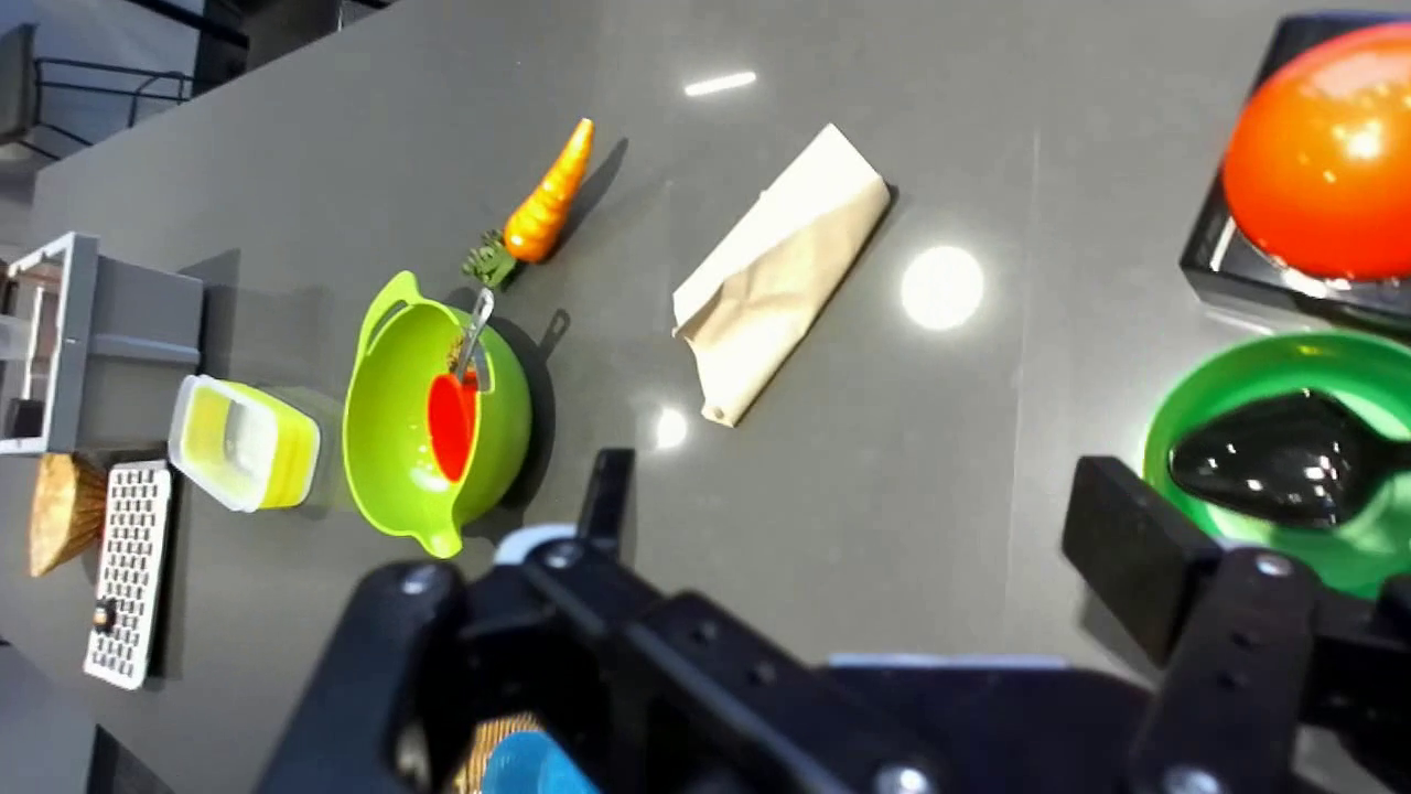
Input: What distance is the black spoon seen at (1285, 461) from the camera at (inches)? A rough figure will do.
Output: 14 inches
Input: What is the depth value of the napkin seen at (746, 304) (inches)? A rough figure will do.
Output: 20 inches
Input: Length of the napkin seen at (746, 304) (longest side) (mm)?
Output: 170 millimetres
